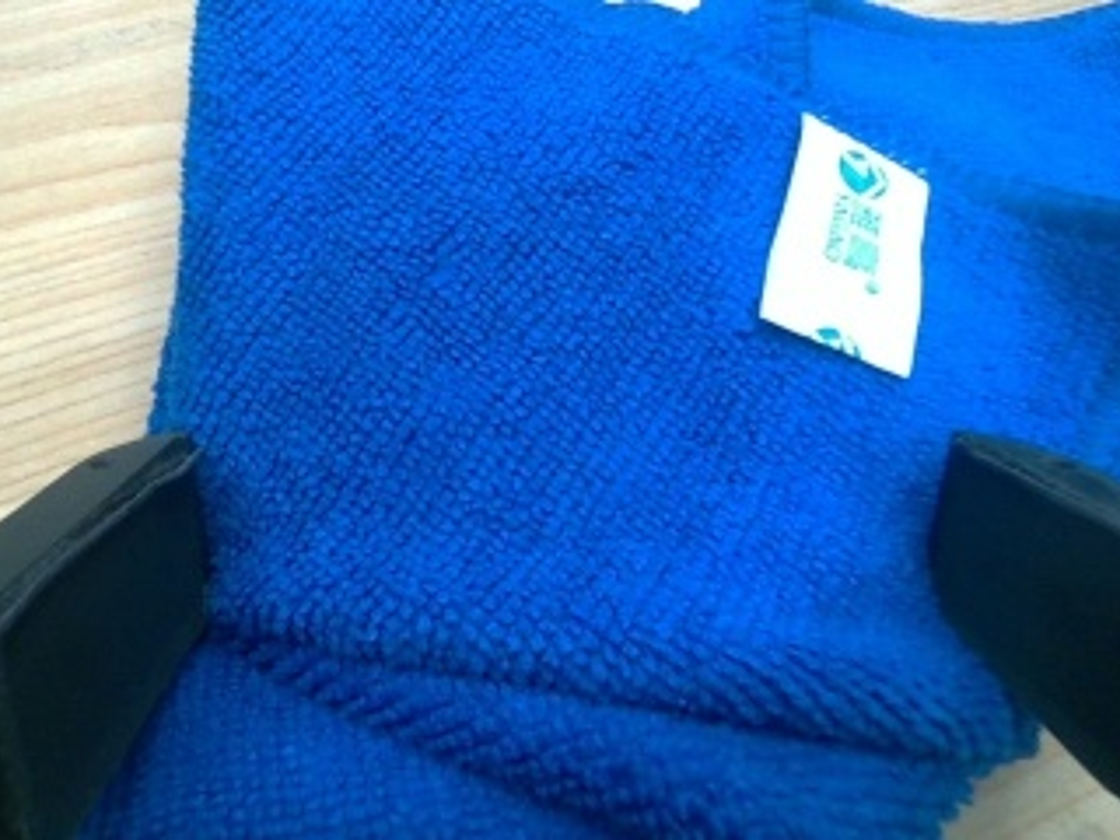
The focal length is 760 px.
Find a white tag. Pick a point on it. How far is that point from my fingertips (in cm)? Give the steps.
Where the fingertips would meet: pixel (548, 470), depth ≈ 11.4 cm
White tag: pixel (841, 295), depth ≈ 10.8 cm
Forward = object depth - fingertip depth = 10.8 - 11.4 = -0.6 cm
Right of the fingertips ≈ 4.1 cm
Down from the fingertips ≈ -2.5 cm
Distance = √(forward² + right² + down²) = √((-0.6)² + 4.1² + (-2.5)²) = 4.8 cm
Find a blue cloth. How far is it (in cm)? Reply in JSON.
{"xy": [568, 491], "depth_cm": 9.4}
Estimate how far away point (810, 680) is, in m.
0.080
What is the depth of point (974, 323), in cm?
10.8
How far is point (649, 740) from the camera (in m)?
0.080
